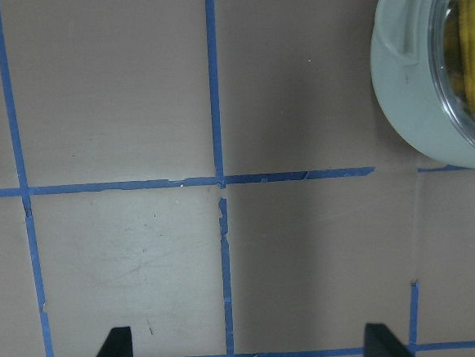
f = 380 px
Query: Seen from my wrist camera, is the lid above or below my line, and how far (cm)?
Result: Up 20.1 cm
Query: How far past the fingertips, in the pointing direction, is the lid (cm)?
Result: 22.7 cm
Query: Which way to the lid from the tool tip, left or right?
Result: Right
